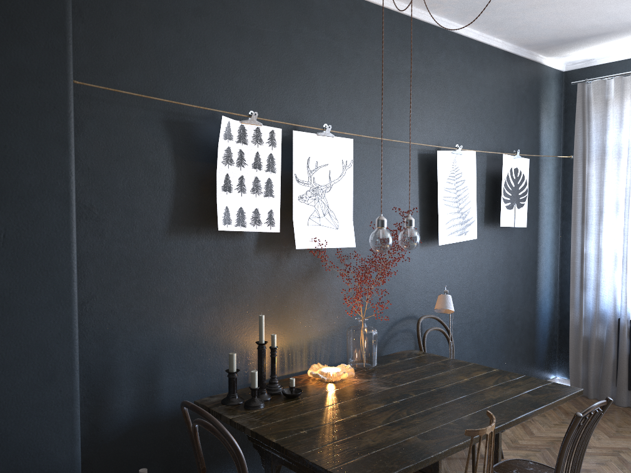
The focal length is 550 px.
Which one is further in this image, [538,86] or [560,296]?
[560,296]

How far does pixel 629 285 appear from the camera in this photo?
463 cm

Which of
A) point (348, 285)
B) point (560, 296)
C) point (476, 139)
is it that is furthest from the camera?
point (560, 296)

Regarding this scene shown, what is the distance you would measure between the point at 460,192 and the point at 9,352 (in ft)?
10.0

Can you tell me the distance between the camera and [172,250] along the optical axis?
106 inches

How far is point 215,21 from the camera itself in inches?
110

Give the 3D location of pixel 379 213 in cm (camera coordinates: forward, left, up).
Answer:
(362, -42, 15)

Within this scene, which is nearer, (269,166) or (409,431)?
(409,431)

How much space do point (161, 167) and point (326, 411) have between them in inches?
54.0

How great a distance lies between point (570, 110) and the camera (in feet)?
16.8

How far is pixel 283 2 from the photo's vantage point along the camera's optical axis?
307cm

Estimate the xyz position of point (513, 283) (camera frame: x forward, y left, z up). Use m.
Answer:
(4.72, -1.69, -0.40)

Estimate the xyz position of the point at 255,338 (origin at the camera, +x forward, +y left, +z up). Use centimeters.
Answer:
(301, 33, -56)

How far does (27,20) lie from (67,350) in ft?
3.96

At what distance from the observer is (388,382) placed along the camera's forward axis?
115 inches

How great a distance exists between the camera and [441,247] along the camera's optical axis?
4055mm

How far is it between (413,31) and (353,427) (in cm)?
269

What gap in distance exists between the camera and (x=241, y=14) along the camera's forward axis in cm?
290

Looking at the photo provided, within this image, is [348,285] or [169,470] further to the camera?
[348,285]

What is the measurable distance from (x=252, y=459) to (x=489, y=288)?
242 centimetres

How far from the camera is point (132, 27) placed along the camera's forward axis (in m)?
2.53

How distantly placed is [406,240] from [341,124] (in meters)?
0.95

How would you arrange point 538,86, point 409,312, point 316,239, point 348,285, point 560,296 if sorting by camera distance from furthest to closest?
point 560,296 → point 538,86 → point 409,312 → point 348,285 → point 316,239
